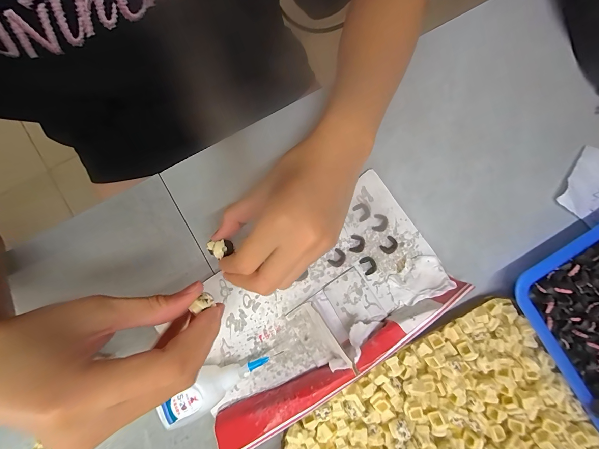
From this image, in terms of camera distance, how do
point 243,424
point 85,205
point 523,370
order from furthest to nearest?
point 85,205, point 523,370, point 243,424

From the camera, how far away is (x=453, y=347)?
8.91 inches

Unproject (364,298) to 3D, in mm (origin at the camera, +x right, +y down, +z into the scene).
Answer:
(58, 66, 236)

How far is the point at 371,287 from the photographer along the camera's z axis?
242 mm

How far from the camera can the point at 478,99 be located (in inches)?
10.87

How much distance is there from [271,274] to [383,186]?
0.479 feet

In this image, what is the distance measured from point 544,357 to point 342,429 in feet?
0.592

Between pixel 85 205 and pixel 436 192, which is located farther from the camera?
pixel 85 205

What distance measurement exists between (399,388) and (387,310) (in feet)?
0.205

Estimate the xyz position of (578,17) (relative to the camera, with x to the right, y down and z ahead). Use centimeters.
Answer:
(29.4, -21.8, 28.0)

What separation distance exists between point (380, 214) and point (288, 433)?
19.8 cm

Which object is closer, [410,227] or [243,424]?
[243,424]

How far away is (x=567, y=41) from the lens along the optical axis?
28.3 centimetres

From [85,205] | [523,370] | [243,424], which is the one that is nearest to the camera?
[243,424]

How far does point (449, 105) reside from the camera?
0.277 metres

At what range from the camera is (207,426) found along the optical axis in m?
0.225

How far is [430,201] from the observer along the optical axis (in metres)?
0.259

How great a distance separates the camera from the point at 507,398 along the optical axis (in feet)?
0.735

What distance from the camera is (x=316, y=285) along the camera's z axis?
241 mm

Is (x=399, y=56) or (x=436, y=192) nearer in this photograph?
(x=399, y=56)

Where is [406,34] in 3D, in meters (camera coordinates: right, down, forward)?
(0.092, -0.165, 0.230)

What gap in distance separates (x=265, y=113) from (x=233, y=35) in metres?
0.108

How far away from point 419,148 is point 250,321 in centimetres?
23.2
